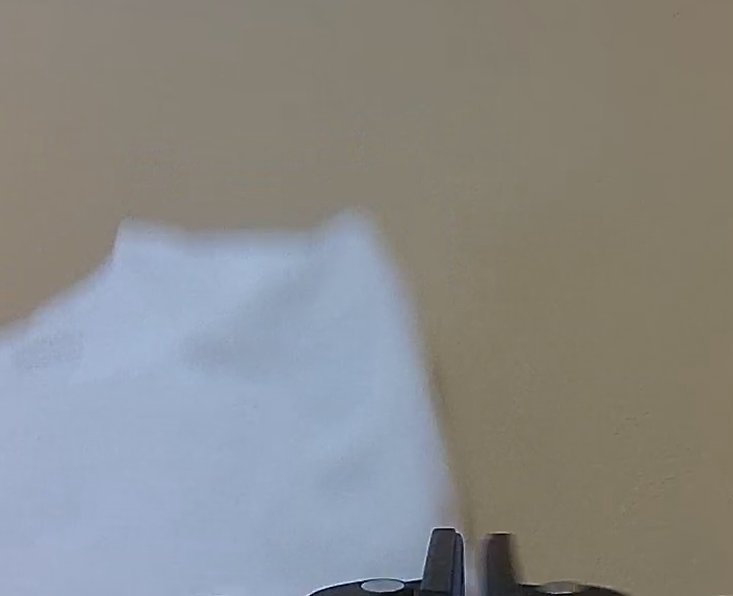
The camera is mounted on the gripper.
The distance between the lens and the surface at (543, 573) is 18.3 centimetres.
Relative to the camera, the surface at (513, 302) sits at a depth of 27.0 centimetres.
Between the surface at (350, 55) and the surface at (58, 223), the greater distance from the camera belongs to the surface at (350, 55).
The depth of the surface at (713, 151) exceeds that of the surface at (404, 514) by 16.6 centimetres.
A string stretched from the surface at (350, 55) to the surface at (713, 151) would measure 23.4 centimetres.
